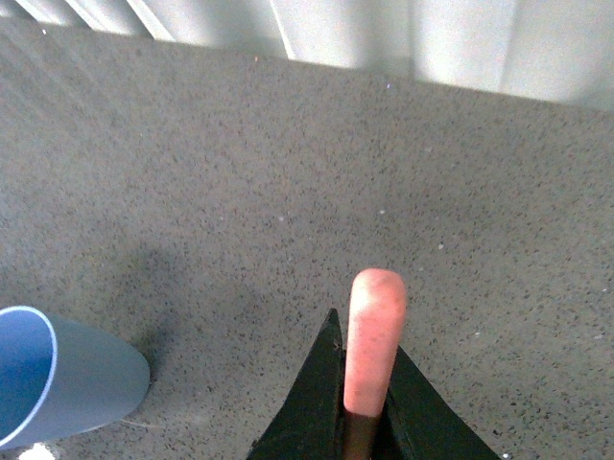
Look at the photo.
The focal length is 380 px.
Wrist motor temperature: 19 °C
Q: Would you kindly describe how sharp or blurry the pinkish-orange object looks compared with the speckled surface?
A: The pinkish-orange object looks smooth and a little soft, while the speckles on the surface are fairly distinct.
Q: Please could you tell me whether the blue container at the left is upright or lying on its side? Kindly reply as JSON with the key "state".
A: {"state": "lying on its side"}
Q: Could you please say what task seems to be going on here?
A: A robot or hand-held gripper seems to be holding or moving a pinkish-orange object over a dark, speckled surface.
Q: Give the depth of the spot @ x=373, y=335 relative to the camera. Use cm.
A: About 6.1 centimetres.
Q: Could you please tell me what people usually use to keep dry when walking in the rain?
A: An umbrella or raincoat
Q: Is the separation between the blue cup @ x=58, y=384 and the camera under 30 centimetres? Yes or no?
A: Yes.
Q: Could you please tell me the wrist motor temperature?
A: The wrist motor temperature is 19 °C.
